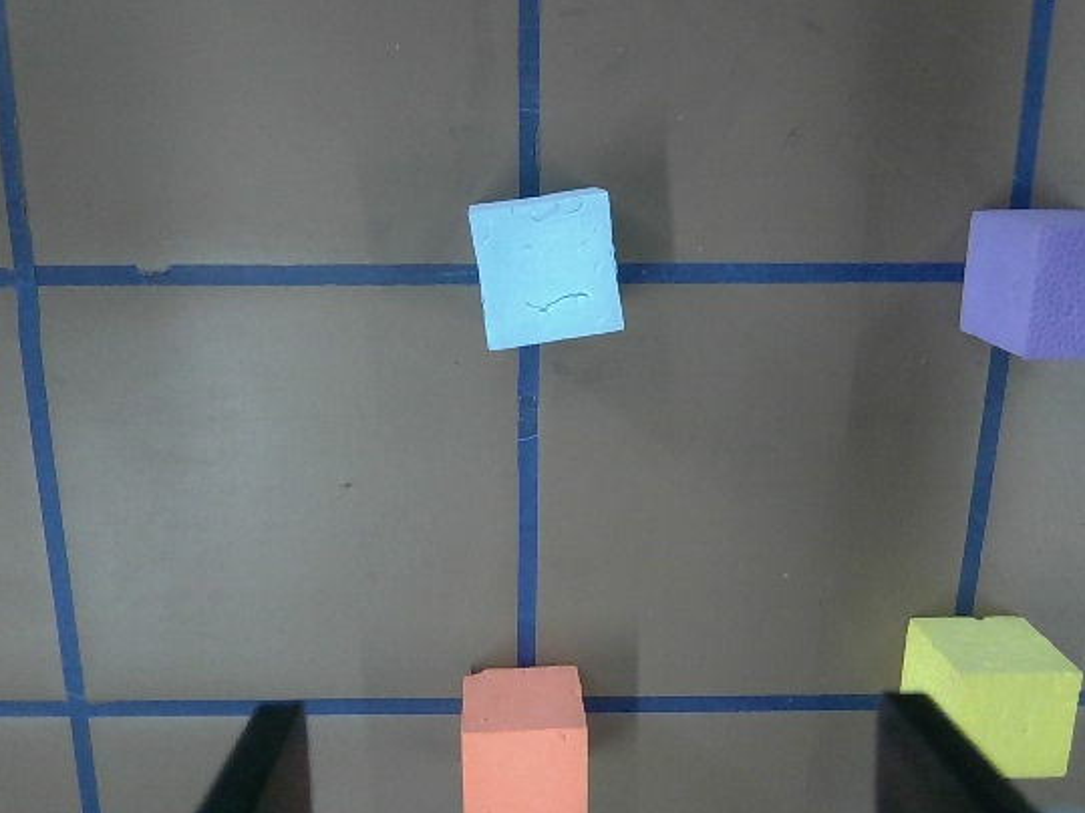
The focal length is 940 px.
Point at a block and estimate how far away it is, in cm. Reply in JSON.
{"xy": [524, 737], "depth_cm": 45.7}
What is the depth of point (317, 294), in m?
0.459
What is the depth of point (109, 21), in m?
0.425
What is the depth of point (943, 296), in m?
0.465
